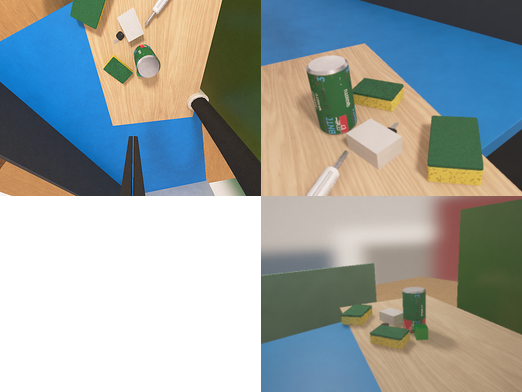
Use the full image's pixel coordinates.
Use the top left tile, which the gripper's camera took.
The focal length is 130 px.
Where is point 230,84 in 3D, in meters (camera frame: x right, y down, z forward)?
(0.697, -0.096, 0.880)

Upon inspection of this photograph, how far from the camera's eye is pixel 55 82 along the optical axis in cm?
48.9

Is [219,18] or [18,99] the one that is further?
[219,18]

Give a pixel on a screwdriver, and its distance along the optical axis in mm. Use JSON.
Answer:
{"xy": [157, 9], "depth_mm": 348}

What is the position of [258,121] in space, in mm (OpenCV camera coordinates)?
(754, 141, 744)

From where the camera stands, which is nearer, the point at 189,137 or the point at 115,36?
the point at 115,36

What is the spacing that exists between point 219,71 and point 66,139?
1.143m

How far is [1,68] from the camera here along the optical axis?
1.463 feet

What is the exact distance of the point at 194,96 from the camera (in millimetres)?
541

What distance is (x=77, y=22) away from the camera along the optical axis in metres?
0.376

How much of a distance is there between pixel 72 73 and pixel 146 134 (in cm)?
48.7

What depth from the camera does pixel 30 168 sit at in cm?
47.5

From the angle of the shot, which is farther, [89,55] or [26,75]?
[26,75]

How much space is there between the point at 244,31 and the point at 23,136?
1101 mm

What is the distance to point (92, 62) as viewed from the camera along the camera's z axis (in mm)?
449

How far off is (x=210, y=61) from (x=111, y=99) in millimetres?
926

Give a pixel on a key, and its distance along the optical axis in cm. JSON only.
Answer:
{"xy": [119, 36], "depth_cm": 40.2}

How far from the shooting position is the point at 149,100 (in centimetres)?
56.5

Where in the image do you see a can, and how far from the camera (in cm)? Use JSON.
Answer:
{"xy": [146, 61], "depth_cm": 33.2}

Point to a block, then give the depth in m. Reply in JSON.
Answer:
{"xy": [130, 24], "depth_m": 0.359}

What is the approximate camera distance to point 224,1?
2.240 ft

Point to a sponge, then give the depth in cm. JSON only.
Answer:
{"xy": [118, 69], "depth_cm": 43.8}
